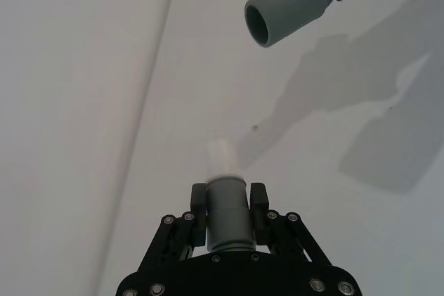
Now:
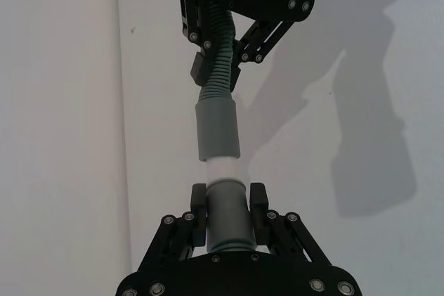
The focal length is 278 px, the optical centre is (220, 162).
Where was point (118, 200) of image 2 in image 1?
[132, 149]
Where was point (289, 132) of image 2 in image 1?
[341, 136]
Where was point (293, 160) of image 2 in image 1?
[336, 165]
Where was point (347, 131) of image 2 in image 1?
[404, 153]
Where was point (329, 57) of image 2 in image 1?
[407, 73]
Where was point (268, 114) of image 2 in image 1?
[323, 111]
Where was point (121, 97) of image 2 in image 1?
[166, 46]
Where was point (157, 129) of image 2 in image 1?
[197, 90]
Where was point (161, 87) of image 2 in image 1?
[213, 49]
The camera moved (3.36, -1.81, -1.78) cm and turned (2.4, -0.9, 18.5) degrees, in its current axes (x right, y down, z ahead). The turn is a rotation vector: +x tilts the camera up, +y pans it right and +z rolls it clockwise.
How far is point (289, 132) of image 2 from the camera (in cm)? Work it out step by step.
In image 1: (341, 136)
Lens distortion: small
With the camera's turn undone = (341, 136) rotated by (-2.4, 0.9, -18.5) degrees = (333, 110)
Parallax in x = 333 - 289 = 44 px
Pixels from centre = 333 - 220 = 113 px
Depth = (focal length × move right - pixels from centre × move ahead) / parallax = (278 × 3.36 - 113 × (-1.78)) / 44 = (934.08 - (-201.14)) / 44 = 1135.22 / 44 = 25.8 cm
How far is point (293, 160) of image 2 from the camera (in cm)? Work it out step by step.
In image 1: (336, 165)
Lens distortion: small
With the camera's turn undone = (336, 165) rotated by (-2.4, 0.9, -18.5) degrees = (338, 139)
Parallax in x = 338 - 293 = 45 px
Pixels from centre = 338 - 220 = 118 px
Depth = (focal length × move right - pixels from centre × move ahead) / parallax = (278 × 3.36 - 118 × (-1.78)) / 45 = (934.08 - (-210.04)) / 45 = 1144.12 / 45 = 25.4 cm
